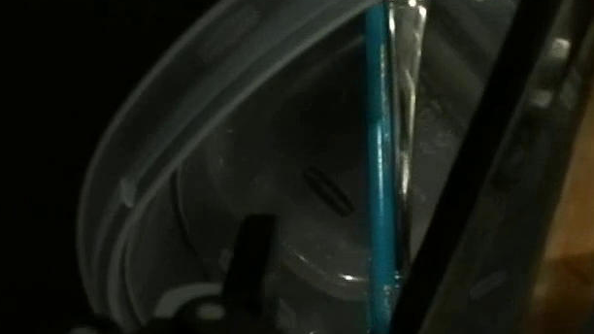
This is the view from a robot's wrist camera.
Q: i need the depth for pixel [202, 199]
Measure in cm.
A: approximately 24.9 cm
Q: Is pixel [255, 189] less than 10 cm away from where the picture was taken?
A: no
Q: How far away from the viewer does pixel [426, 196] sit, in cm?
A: approximately 25.5 cm
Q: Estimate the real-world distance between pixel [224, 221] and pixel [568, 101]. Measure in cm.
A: approximately 14.7 cm
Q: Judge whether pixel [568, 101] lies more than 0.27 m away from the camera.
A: no
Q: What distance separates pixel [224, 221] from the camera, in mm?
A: approximately 255 mm
